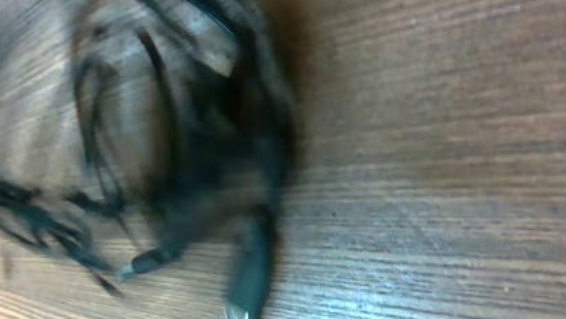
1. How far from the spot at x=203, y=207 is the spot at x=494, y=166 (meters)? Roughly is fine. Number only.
0.09
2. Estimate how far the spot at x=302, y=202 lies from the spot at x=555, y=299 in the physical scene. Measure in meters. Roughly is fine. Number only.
0.07
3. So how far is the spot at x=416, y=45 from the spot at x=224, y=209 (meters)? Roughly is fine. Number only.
0.08
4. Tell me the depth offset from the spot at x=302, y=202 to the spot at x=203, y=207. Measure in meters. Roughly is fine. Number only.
0.02
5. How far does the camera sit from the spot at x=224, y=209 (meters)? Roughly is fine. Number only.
0.15
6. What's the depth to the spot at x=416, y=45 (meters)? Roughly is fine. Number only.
0.11
